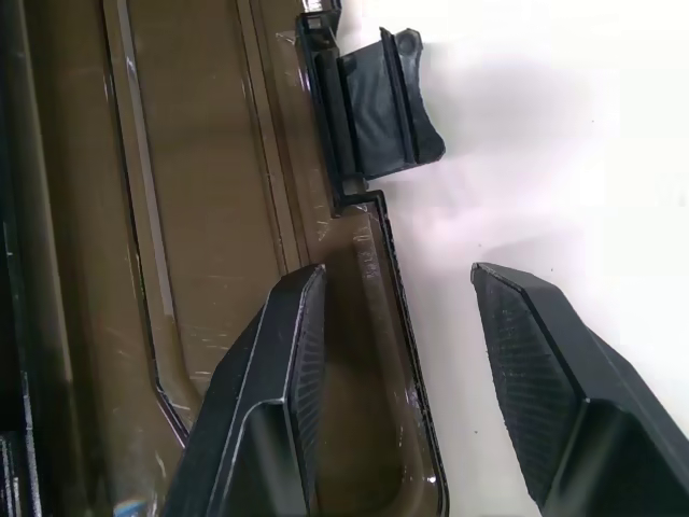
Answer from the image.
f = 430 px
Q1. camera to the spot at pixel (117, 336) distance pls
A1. About 98 mm.

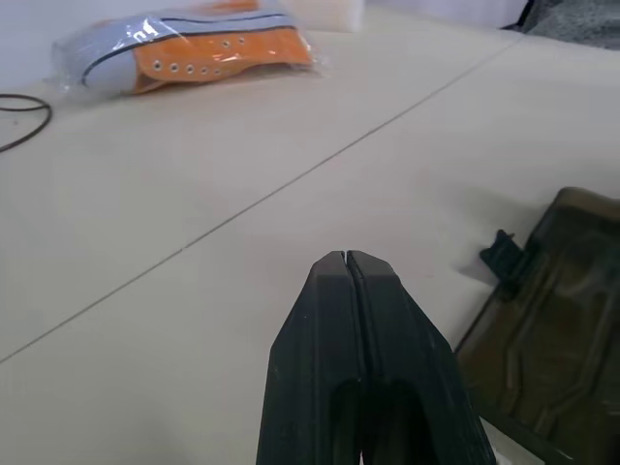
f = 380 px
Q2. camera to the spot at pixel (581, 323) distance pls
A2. About 201 mm.

